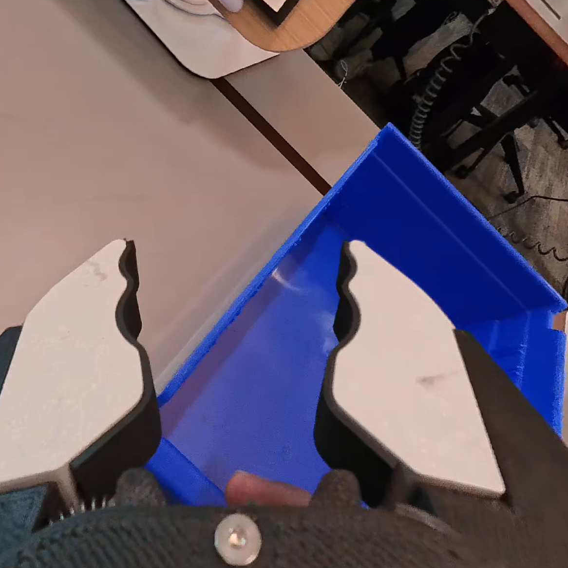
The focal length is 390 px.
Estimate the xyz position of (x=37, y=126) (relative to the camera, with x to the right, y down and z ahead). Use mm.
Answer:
(-182, -117, 262)

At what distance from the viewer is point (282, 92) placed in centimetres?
43.4

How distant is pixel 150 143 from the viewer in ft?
1.022

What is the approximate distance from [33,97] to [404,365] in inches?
12.70

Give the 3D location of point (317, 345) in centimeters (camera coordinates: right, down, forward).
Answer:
(2.4, 4.7, 32.6)

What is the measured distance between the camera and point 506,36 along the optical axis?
1.306 meters

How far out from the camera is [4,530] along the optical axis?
52 mm

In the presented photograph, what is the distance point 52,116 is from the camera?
10.67 inches

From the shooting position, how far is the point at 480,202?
2137 mm

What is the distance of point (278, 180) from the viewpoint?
0.378 m

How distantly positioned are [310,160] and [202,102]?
4.96 inches

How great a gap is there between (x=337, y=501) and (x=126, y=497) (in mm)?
31

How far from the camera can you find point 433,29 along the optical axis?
165.6 centimetres

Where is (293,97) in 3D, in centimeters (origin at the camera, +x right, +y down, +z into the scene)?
(0.7, -21.8, 44.3)

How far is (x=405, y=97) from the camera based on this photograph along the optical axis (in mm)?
1961
